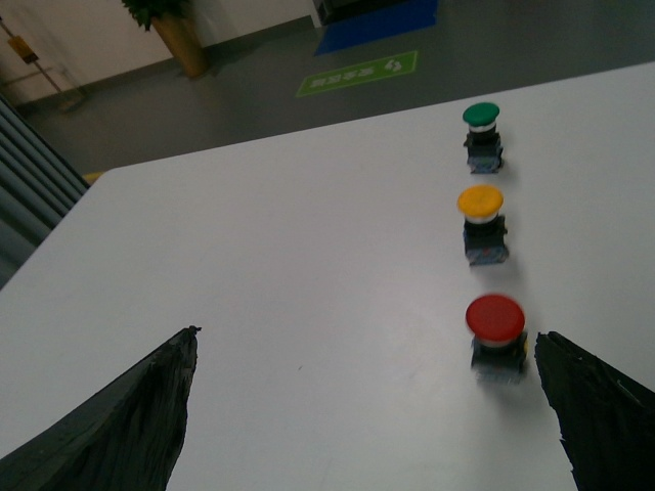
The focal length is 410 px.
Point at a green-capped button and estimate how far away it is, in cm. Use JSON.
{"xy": [481, 115], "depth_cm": 44.1}
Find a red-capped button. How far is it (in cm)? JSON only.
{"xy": [494, 317], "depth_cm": 28.3}
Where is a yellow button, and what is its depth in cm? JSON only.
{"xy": [481, 202], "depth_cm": 36.3}
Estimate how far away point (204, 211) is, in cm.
65.4
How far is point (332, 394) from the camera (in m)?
0.371
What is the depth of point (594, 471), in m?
0.082
